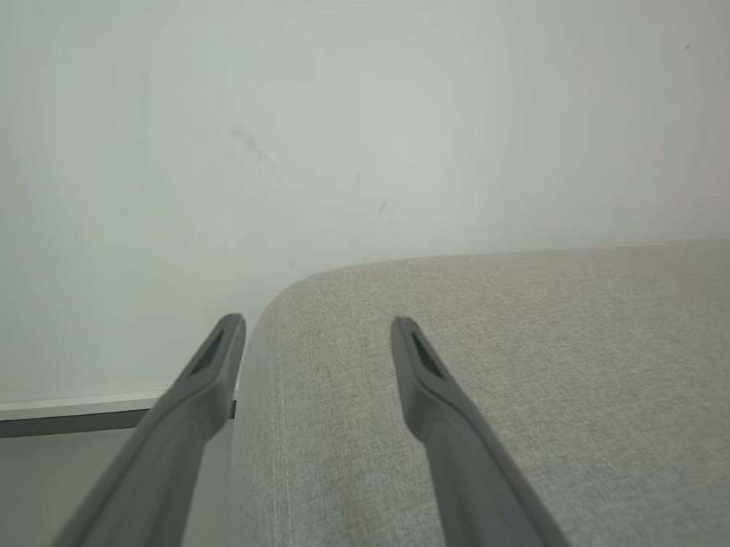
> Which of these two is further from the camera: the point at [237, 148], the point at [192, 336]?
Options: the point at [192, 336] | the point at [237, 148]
the point at [192, 336]
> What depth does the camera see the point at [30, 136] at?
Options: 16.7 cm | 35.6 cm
35.6 cm
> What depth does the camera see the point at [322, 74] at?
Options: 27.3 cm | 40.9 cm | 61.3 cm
40.9 cm
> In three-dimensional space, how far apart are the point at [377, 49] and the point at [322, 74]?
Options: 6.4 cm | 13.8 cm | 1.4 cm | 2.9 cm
6.4 cm
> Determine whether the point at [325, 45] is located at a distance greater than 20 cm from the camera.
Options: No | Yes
Yes
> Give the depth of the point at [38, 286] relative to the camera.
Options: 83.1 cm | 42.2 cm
42.2 cm
